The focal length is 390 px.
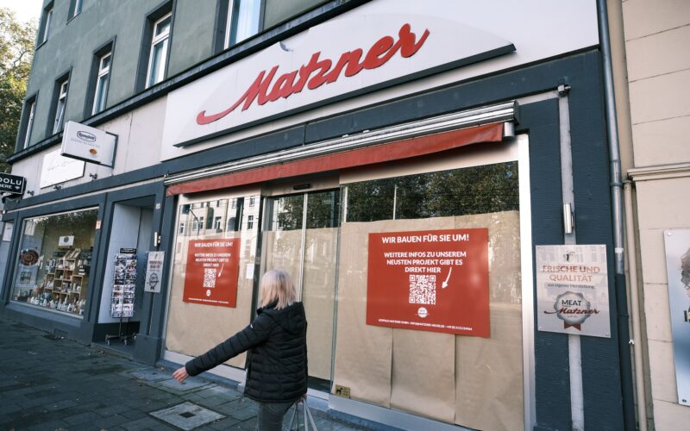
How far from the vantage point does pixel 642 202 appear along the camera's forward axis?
321 centimetres

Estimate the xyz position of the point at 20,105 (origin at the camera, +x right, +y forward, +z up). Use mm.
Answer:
(-17177, 20750, 5817)

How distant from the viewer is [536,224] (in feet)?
11.9

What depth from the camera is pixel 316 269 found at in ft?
18.8

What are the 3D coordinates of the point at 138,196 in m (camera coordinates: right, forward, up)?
(-4.36, 8.29, 0.41)

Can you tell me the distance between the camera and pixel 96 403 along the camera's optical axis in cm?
491

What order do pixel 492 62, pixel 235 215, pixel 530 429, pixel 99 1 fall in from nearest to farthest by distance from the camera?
1. pixel 530 429
2. pixel 492 62
3. pixel 235 215
4. pixel 99 1

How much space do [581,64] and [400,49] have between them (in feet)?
6.40

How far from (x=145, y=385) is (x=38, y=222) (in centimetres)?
969

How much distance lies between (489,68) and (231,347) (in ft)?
12.0

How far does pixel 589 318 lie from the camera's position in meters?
3.26

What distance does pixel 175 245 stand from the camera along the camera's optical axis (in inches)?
292

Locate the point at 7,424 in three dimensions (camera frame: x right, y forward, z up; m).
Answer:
(-3.58, 4.16, -2.22)

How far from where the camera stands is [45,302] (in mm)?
11219

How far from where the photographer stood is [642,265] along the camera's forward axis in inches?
124

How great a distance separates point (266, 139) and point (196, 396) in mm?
3853

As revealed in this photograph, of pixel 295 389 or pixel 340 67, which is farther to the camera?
pixel 340 67

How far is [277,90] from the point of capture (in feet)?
19.8

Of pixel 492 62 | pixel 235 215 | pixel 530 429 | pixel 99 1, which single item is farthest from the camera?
pixel 99 1

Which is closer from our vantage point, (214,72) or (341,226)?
(341,226)

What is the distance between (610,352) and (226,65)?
6.95 m

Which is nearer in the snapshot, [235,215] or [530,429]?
[530,429]

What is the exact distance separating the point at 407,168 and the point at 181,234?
4760mm
